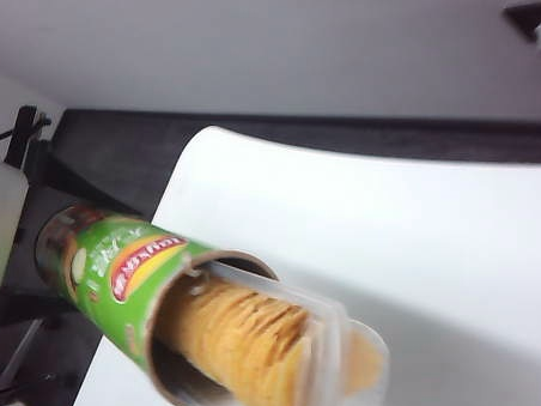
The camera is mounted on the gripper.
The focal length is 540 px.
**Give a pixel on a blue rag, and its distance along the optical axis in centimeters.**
No blue rag in view

**The spot at pixel x=366, y=139 from the white desk at x=384, y=235, distance?**
103 cm

**the depth at the container at x=330, y=383?**
18 cm

**Depth estimate for the chips at x=241, y=341, please.**
20 cm

